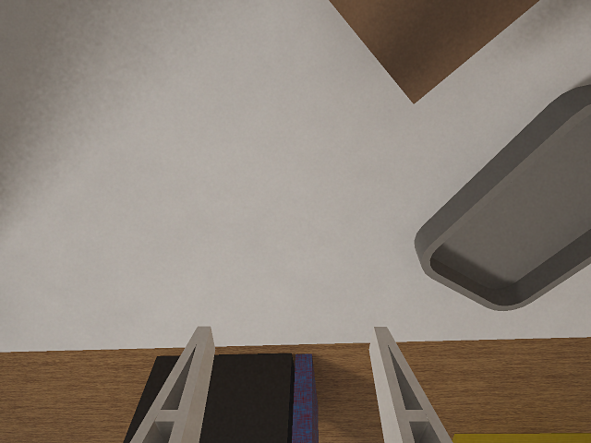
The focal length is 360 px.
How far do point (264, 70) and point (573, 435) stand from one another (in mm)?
2751

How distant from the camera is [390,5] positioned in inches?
4.13

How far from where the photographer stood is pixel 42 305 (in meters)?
0.26

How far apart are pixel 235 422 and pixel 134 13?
159.9 cm

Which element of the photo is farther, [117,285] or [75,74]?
[117,285]

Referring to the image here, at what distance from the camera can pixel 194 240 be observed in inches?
8.72

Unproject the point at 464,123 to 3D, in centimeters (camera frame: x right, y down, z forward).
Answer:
(8.1, -4.7, 17.3)

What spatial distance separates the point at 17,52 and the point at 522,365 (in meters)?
2.08

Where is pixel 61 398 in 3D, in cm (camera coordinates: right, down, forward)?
(-131.3, 99.2, 203.3)

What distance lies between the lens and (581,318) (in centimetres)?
25.0

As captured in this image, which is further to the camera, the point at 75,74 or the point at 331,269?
the point at 331,269

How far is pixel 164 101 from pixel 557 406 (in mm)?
2452

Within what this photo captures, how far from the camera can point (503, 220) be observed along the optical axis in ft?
0.66

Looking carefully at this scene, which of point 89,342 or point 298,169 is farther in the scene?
point 89,342

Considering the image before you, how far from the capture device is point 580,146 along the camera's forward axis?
17.4 cm

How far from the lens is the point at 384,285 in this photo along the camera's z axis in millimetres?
238

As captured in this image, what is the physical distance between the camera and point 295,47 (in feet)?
0.51

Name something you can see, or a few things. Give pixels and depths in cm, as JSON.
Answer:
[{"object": "tray", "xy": [522, 218], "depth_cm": 19.9}]
